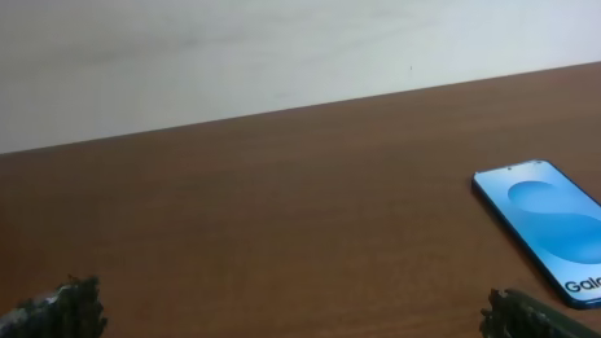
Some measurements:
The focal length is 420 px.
lens-to-point at (589, 110) distance:
48.1 cm
the point at (145, 117) to the point at (27, 126) straight line:
18.7 cm
camera range to the point at (495, 99):
54.7 cm
farther one between the point at (466, 205) and the point at (27, 126):
the point at (27, 126)
the point at (128, 106) or the point at (595, 197) in front:
the point at (595, 197)
straight-line distance the point at (595, 197) to the point at (466, 205):
10.6 cm
the point at (145, 117) z-depth:
63.7 cm
